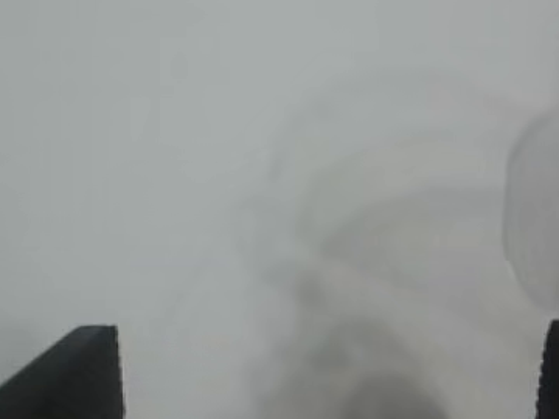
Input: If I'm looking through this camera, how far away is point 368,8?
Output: 27.1 centimeters
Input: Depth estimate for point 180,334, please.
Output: 19.7 centimeters
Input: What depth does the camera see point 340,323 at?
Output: 19.1 centimeters
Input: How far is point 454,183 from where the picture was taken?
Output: 21.3 centimeters
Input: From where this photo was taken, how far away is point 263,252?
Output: 20.9 centimeters
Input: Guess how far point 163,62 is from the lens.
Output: 27.0 centimeters
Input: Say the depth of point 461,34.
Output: 25.3 centimeters
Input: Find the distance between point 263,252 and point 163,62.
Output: 9.3 centimeters
